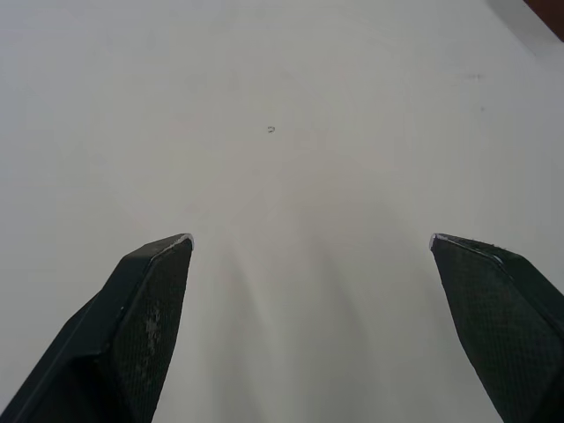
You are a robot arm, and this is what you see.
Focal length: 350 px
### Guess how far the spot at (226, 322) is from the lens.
approximately 134 mm

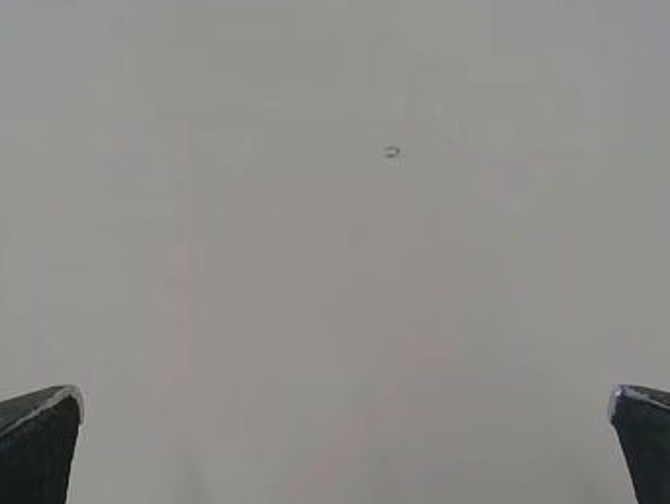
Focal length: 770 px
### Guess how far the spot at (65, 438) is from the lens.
approximately 93 mm

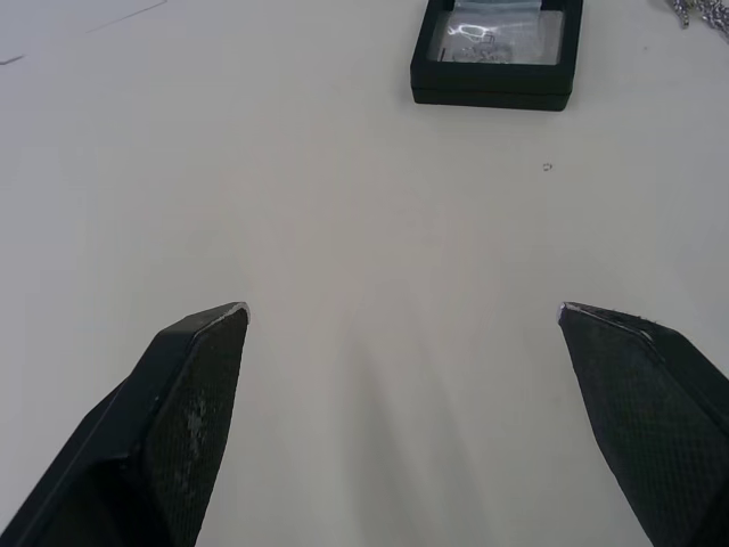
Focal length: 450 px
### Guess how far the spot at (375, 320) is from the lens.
approximately 170 mm

